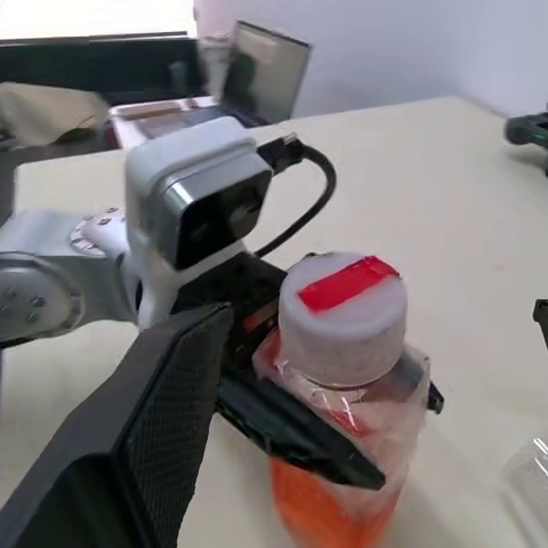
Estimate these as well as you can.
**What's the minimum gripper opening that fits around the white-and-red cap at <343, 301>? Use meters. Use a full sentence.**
For the white-and-red cap at <343, 301>, the width is 0.04 meters.

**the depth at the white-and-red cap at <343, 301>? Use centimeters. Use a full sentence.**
From the lens, the white-and-red cap at <343, 301> is about 13 centimeters away.

